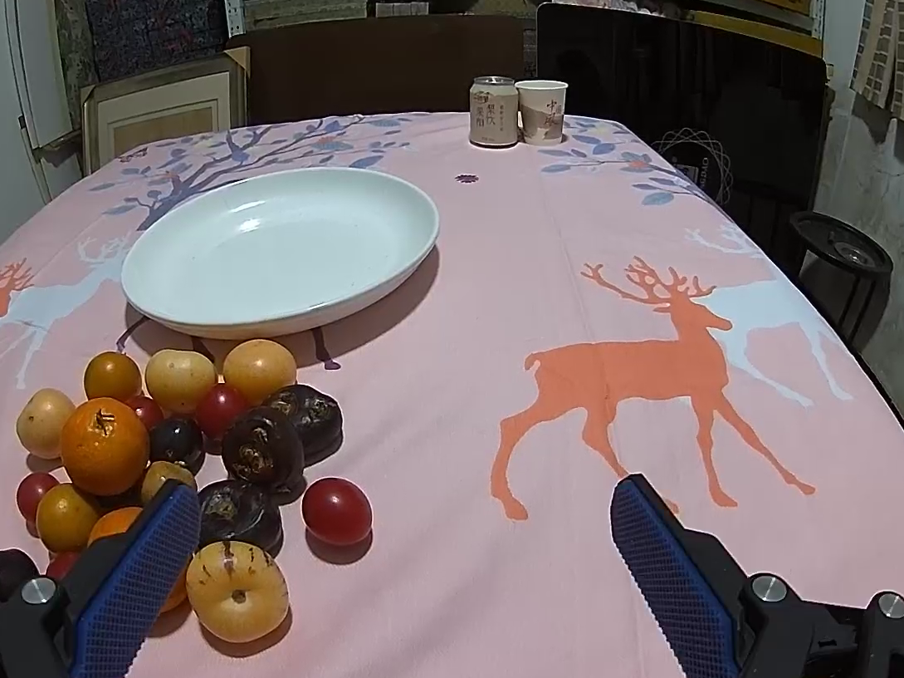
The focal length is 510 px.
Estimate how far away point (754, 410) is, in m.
0.251
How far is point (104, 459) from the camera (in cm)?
19.2
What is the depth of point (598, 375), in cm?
29.0
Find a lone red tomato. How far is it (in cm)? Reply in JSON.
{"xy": [337, 509], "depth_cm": 20.2}
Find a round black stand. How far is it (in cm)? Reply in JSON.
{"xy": [842, 262], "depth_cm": 96.3}
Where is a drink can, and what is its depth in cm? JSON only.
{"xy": [493, 110], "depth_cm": 61.1}
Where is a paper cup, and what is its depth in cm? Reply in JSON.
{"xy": [543, 110], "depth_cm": 61.5}
